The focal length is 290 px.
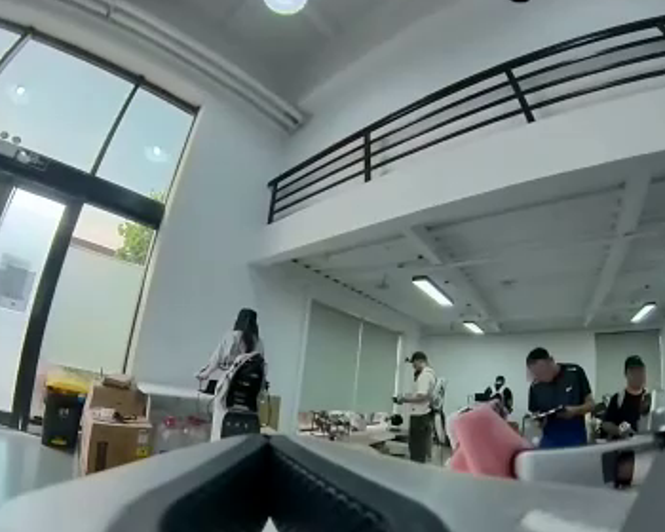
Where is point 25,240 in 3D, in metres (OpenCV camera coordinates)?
(-2.803, -0.331, 1.740)

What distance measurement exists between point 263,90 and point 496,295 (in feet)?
14.854

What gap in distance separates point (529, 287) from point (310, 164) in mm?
3518

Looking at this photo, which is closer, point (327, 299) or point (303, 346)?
point (303, 346)

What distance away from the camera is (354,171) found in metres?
3.081

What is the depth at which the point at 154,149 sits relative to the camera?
2947 millimetres

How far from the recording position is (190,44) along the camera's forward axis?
2787mm

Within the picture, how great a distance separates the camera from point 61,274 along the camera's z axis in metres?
1.962

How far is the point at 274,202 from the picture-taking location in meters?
3.766

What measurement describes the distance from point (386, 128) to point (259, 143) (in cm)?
188.0

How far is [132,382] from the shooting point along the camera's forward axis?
6.202ft

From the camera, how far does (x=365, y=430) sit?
4409mm

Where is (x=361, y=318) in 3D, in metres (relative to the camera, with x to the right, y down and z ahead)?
(0.532, 0.915, 5.093)

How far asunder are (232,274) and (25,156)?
2610 mm

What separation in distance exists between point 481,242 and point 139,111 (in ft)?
13.919

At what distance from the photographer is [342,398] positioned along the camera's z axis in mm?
4417

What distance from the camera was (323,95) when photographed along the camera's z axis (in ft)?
12.483

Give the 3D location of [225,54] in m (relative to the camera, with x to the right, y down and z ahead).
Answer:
(-1.344, -3.044, 3.419)

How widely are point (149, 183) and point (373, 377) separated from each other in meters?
4.780

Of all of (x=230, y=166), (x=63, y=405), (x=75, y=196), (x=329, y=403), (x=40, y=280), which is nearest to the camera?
(x=63, y=405)

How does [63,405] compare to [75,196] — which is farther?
[75,196]

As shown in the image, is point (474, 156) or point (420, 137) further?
point (420, 137)

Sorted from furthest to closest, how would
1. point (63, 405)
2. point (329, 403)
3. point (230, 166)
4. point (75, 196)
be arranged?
point (329, 403)
point (230, 166)
point (75, 196)
point (63, 405)
